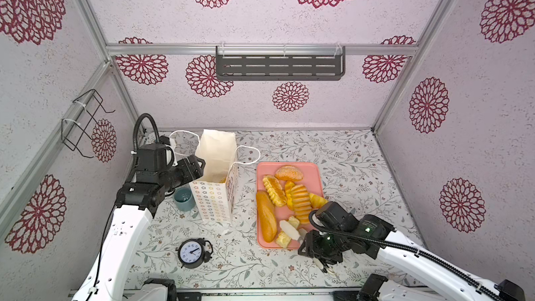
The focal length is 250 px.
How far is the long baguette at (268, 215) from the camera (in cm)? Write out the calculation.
Opposite edges: (263, 189), (272, 241)
Actual span ≈ 19.3 cm
Span in the image = √((272 - 263)² + (241 - 189)²) = 53 px
Distance = focal length · actual span / span in the image = 250 · 19.3 / 53 = 91.0 cm
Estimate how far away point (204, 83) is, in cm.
108.6
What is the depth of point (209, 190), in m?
0.76
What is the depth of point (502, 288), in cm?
41.9
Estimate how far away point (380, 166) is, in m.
1.11
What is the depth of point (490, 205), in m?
0.70
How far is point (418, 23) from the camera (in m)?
0.90
